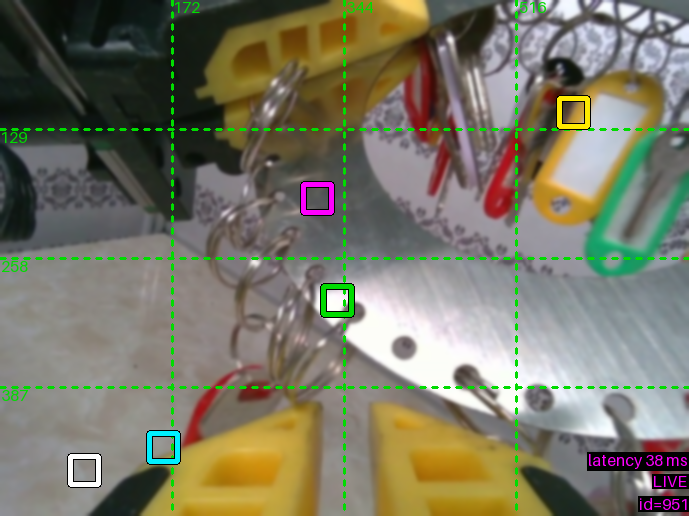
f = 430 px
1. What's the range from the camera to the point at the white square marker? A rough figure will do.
349 mm
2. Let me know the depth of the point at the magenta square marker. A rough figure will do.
95 mm
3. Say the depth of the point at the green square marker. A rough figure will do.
87 mm
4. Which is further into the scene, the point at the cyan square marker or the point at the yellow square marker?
The point at the cyan square marker
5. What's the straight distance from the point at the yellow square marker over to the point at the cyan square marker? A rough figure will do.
419 mm
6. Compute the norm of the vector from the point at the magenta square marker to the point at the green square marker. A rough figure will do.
24 mm
